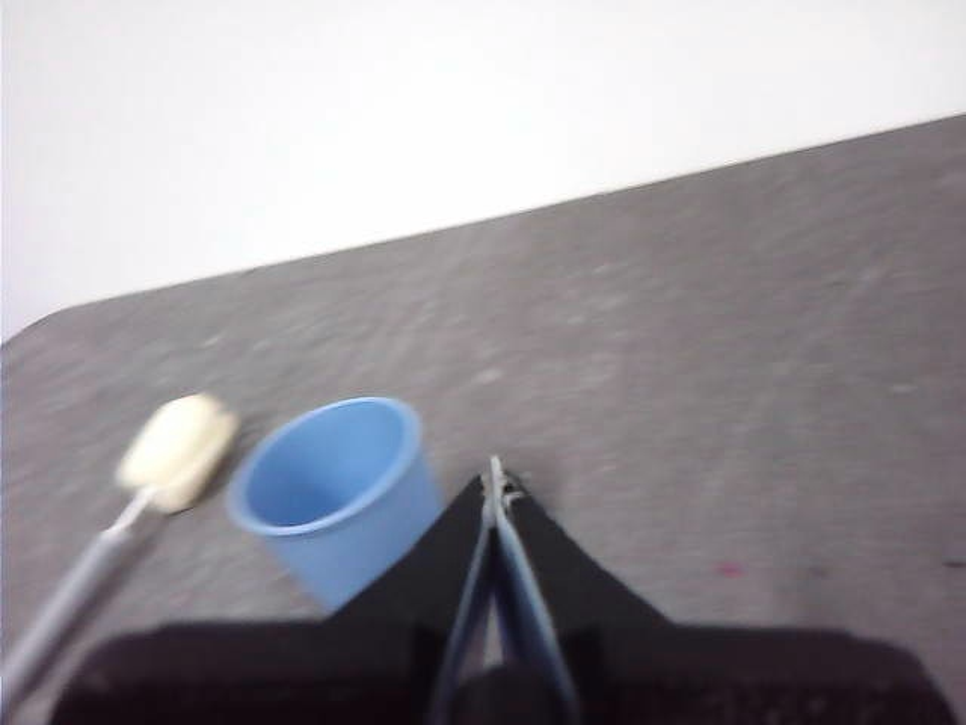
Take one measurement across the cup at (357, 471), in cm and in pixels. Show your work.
True size ~ 7.7 cm
Opposite edges: (277, 553), (415, 414)
Size in pixels = sqrt((415 - 277)**2 + (553 - 414)**2) = 196 px
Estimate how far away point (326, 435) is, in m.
0.32
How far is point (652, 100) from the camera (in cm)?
66.7
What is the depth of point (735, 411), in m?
0.39
